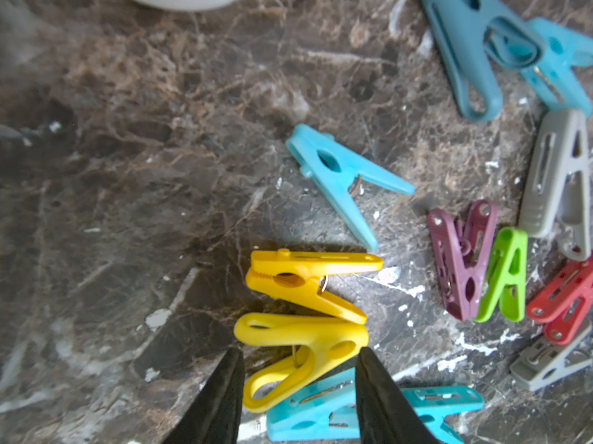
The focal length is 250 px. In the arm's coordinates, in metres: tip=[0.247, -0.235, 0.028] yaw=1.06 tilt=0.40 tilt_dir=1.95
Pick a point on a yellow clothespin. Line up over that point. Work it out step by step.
Yellow clothespin: pixel (303, 346)
Spot straight below the gripper: (295, 354)
Gap right in the image ≈ 0.004 m
Gap up in the image ≈ -0.001 m
Image right, in the arm's axes = (cos(yaw), sin(yaw)) = (cos(1.06), sin(1.06)) = (0.489, 0.872)
Image up, in the arm's axes = (-sin(yaw), cos(yaw)) = (-0.872, 0.489)
Move = gap right × image right + gap up × image up = 0.004 × (0.489, 0.872) + (-0.001) × (-0.872, 0.489) = (0.003, 0.003) m
Goal = tip + move = (0.247, -0.235) + (0.003, 0.003) = (0.250, -0.232) m
Distance to move = √(0.003² + 0.003²) = 0.004 m
Lined up before the move (within 0.02 m)? 0.004 < 0.02, so yes
